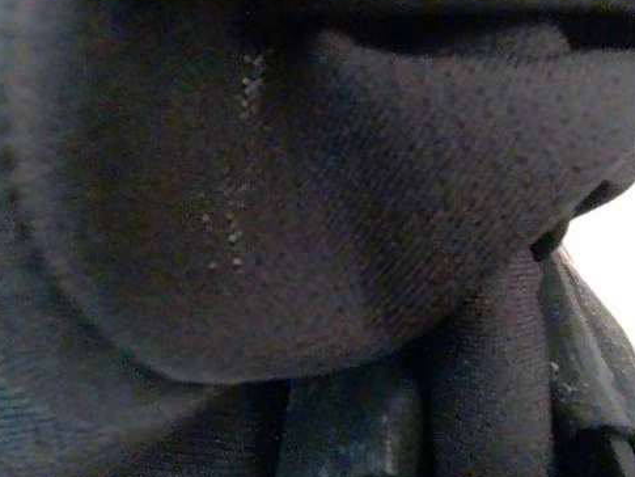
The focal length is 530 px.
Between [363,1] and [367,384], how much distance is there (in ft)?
0.13

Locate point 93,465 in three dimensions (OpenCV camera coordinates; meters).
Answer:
(-0.028, 0.028, 0.067)

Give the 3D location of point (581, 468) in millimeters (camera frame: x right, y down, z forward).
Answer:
(29, 25, 55)

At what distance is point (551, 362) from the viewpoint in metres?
0.06

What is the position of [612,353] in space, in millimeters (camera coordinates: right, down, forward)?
(36, 14, 61)

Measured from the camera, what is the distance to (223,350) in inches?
2.21

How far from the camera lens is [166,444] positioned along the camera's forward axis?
0.234 ft

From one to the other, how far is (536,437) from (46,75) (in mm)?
65

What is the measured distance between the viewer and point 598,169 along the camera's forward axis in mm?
52

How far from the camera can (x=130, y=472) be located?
0.238 ft

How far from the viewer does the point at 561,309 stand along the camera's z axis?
61 millimetres

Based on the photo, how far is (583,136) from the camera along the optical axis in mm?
51

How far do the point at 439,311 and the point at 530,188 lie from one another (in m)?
0.01

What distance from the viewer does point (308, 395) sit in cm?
6.4

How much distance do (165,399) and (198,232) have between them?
2.2 centimetres

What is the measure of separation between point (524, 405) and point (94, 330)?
0.05 meters

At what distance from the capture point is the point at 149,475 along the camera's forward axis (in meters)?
0.07

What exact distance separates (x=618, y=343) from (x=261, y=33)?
5.7 cm
